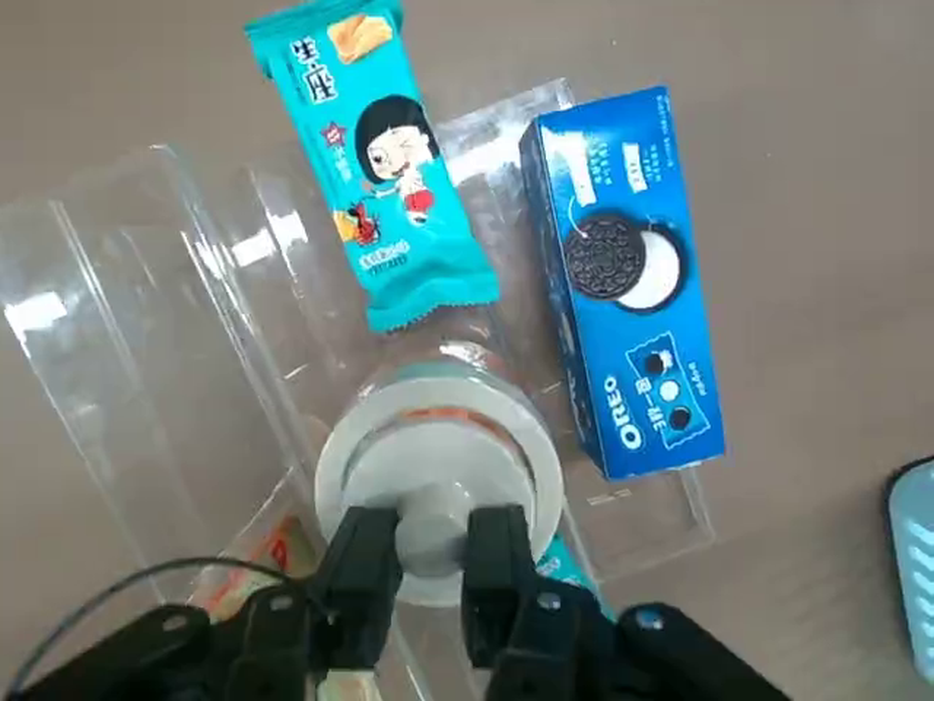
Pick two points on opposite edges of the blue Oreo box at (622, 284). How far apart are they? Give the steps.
Physical size ~ 17.3 cm
Edge pixels: (590, 103), (655, 470)
Size in pixels = sqrt((655 - 590)**2 + (470 - 103)**2) = 373 px
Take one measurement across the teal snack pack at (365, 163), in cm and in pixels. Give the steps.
Physical size ~ 4.5 cm
Edge pixels: (318, 181), (435, 139)
Size in pixels = sqrt((435 - 318)**2 + (181 - 139)**2) = 124 px
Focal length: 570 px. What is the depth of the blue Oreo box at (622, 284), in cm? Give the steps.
Distance = focal length * physical size / size in pixels = 570 * 17.3 / 373 = 26.4 cm
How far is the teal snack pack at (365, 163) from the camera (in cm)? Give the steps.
Distance = focal length * physical size / size in pixels = 570 * 4.5 / 124 = 20.7 cm
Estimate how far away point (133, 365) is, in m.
0.336
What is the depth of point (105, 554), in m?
0.356
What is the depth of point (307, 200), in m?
0.324
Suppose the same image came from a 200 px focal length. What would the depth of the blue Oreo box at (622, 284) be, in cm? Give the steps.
Distance = focal length * physical size / size in pixels = 200 * 17.3 / 373 = 9.3 cm
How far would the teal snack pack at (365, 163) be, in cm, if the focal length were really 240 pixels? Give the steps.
Distance = focal length * physical size / size in pixels = 240 * 4.5 / 124 = 8.7 cm
